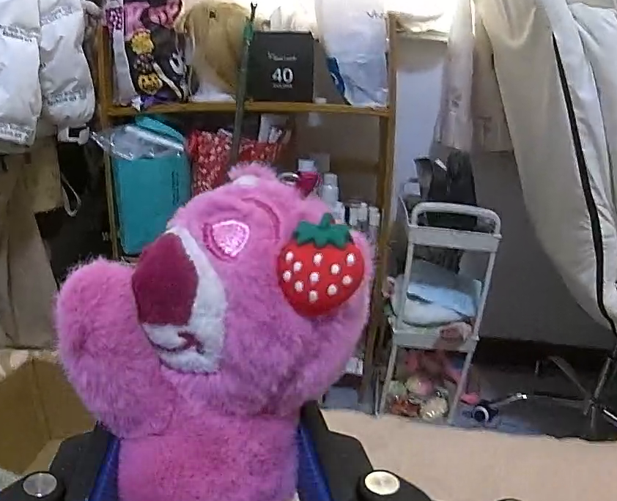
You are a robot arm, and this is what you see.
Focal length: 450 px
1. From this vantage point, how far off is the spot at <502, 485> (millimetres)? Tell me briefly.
About 406 mm.
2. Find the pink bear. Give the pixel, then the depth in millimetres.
<213, 376>, 84 mm
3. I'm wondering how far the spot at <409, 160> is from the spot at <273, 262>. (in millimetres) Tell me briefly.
roughly 1216 mm
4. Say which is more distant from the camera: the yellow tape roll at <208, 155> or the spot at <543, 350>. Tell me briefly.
I can't tell, because I don't see any yellow tape roll.
